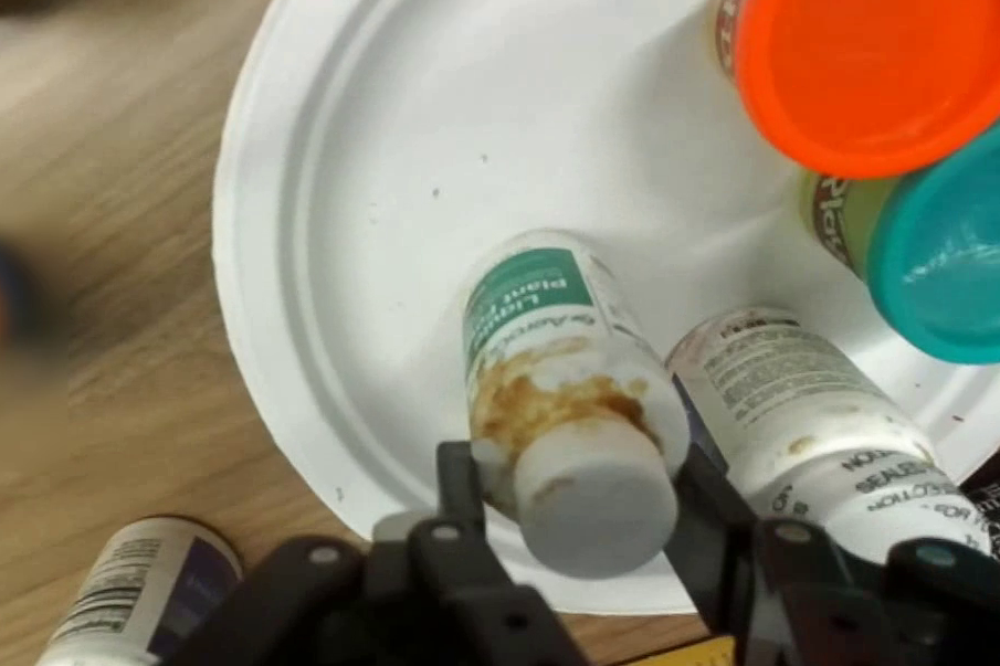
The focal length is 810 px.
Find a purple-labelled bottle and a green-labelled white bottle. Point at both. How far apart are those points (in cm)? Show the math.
Purple-labelled bottle: pixel (129, 611), depth ≈ 21.8 cm
Green-labelled white bottle: pixel (541, 345), depth ≈ 15.7 cm
Gap across the image ≈ 12.3 cm
Depth gap = 21.8 - 15.7 = 6.1 cm
Straight-line distance = √(gap across the image² + depth gap²) = √(12.3² + 6.1²) = 13.7 cm
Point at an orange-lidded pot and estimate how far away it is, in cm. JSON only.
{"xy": [897, 69], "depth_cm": 14.4}
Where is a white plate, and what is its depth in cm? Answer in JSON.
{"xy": [377, 202], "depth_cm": 20.5}
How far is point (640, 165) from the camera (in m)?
0.204
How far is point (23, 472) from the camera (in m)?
0.250
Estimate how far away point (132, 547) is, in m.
0.242
